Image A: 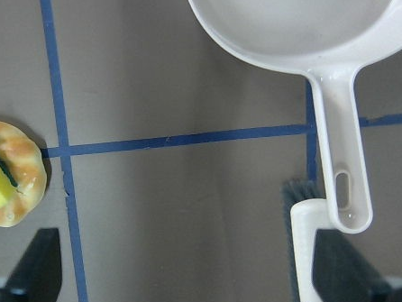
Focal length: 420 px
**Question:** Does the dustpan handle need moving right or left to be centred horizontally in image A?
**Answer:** left

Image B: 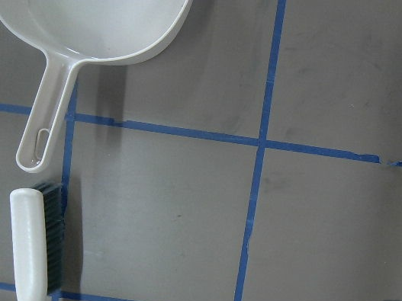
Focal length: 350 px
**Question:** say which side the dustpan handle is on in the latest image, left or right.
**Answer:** left

